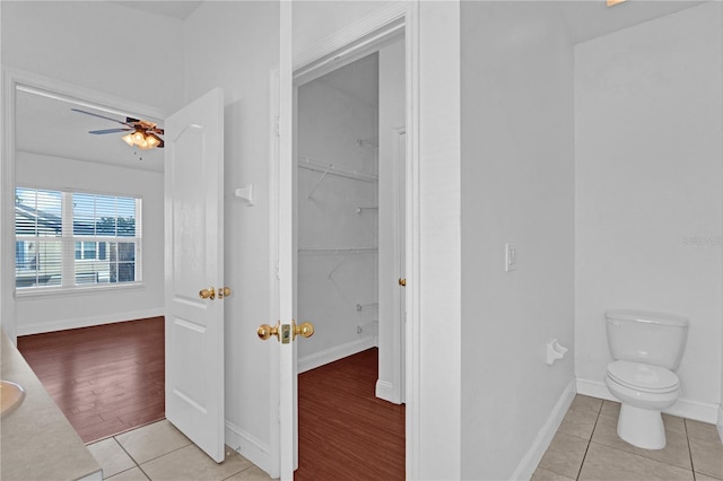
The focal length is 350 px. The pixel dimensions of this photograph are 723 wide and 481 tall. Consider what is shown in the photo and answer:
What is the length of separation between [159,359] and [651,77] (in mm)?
4803

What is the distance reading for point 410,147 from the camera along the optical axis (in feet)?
4.20

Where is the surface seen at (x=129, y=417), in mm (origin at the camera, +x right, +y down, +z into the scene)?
(-1548, 1179, 2342)

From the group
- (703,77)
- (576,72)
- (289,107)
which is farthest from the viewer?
(576,72)

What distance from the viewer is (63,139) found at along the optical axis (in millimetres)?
4254

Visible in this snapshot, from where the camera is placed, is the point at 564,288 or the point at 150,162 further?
the point at 150,162

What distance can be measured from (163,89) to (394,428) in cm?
272

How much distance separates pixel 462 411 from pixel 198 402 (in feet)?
5.23

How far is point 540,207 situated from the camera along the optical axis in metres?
1.99

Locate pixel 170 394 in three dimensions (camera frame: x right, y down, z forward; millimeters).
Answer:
(-1248, 1005, 2289)

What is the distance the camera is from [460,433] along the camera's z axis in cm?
118

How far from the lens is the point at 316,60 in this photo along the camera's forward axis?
172 cm

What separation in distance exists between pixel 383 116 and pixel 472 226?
71.5 inches

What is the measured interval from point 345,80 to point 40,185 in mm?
4172

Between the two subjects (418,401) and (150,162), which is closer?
(418,401)

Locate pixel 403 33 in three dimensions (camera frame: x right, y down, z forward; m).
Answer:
(0.18, -0.88, 1.48)

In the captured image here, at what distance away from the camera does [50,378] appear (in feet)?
9.37

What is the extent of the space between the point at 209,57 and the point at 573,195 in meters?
2.84

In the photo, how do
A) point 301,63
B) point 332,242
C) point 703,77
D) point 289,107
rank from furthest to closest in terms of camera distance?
1. point 332,242
2. point 703,77
3. point 301,63
4. point 289,107

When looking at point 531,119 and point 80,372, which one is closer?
point 531,119

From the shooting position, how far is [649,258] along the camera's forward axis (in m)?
2.56

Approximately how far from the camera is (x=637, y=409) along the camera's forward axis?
2.06 m

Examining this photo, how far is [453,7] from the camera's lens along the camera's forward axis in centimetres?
118
